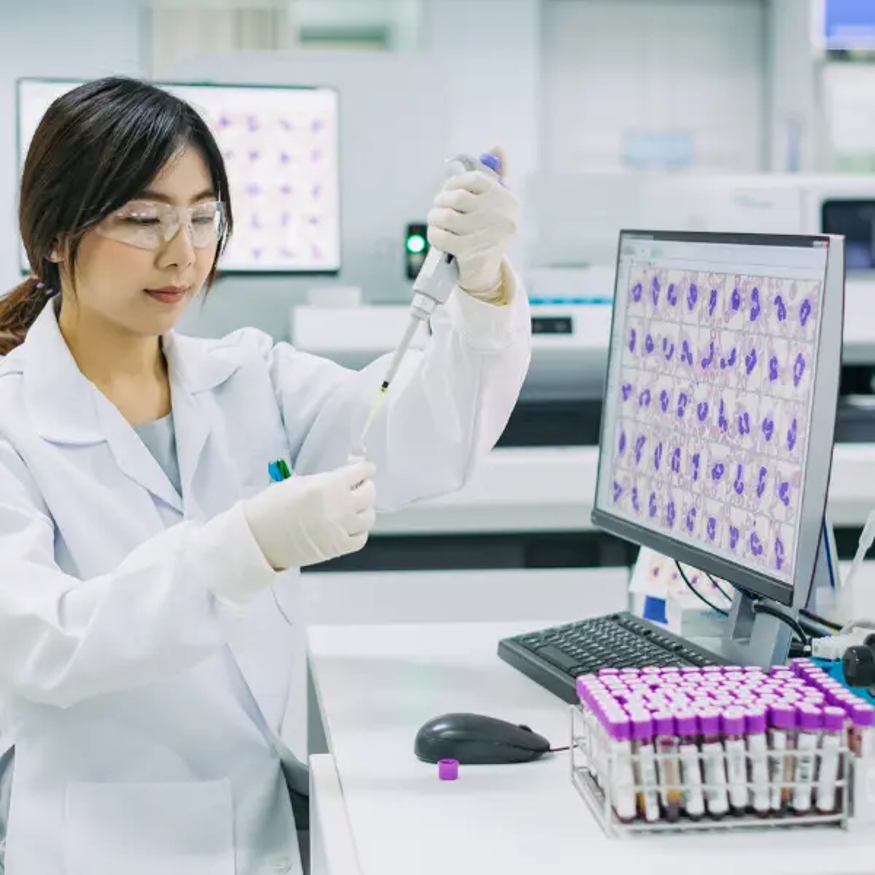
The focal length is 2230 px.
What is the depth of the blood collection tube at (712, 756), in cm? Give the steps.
Edges: (708, 708), (718, 816)
Physical size ≈ 8.2 cm
Apparent size = √((718 - 708)² + (816 - 708)²) = 108 px
Depth = focal length · physical size / apparent size = 2230 · 8.2 / 108 = 169.3 cm
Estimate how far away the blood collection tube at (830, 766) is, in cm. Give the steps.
Edges: (834, 706), (826, 812)
Physical size ≈ 8.0 cm
Apparent size = √((834 - 826)² + (812 - 706)²) = 106 px
Depth = focal length · physical size / apparent size = 2230 · 8.0 / 106 = 168.3 cm
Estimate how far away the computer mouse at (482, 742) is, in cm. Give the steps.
Edges: (415, 742), (549, 742)
Physical size ≈ 11.2 cm
Apparent size = 549 - 415 = 134 px
Depth = focal length · physical size / apparent size = 2230 · 11.2 / 134 = 186.4 cm
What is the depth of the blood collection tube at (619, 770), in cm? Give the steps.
Edges: (616, 707), (625, 821)
Physical size ≈ 8.6 cm
Apparent size = √((625 - 616)² + (821 - 707)²) = 114 px
Depth = focal length · physical size / apparent size = 2230 · 8.6 / 114 = 168.2 cm
